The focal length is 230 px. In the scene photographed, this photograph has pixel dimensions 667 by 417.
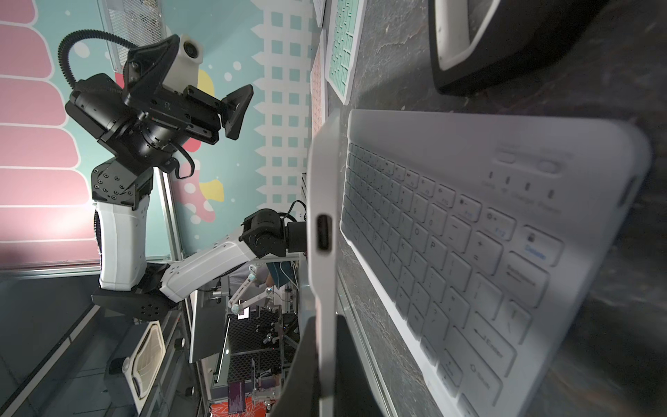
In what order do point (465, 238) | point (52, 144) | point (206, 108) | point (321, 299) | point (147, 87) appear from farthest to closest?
point (52, 144)
point (206, 108)
point (147, 87)
point (465, 238)
point (321, 299)

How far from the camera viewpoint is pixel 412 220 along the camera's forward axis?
16.3cm

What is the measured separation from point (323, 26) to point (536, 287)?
1.685 feet

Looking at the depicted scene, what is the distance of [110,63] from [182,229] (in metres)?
0.450

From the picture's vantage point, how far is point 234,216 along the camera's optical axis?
78.3 centimetres

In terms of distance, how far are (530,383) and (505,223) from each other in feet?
0.186

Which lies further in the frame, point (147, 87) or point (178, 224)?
point (178, 224)

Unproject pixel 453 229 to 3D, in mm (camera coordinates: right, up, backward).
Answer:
(68, -14, -126)

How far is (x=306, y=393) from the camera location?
2.38 inches

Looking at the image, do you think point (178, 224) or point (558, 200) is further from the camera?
point (178, 224)

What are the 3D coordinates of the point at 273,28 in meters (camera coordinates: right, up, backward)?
(-0.146, 0.433, -0.624)

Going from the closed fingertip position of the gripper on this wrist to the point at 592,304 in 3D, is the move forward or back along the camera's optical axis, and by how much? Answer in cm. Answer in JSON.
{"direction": "back", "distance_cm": 2.1}

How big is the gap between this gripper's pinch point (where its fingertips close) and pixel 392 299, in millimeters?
110

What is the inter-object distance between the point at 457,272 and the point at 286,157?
2.235 ft

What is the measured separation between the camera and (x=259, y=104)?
68.1 centimetres

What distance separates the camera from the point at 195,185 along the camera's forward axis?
0.723 meters

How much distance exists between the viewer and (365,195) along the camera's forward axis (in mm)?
244

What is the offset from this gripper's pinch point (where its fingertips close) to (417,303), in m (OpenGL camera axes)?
(0.059, -0.012, -0.060)

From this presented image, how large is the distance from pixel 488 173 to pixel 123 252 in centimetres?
53.7

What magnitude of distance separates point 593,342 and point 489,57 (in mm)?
100

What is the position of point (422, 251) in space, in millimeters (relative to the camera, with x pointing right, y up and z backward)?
(61, -30, -151)

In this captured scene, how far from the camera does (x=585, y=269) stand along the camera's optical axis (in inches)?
2.91

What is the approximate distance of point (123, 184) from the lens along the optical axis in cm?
36.8

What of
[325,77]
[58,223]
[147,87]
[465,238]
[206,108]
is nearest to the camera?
[465,238]

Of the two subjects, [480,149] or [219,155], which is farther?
[219,155]

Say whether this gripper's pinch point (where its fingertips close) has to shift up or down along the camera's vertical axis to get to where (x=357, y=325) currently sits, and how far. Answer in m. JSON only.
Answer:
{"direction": "down", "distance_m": 0.090}

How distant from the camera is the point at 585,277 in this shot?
0.074 metres
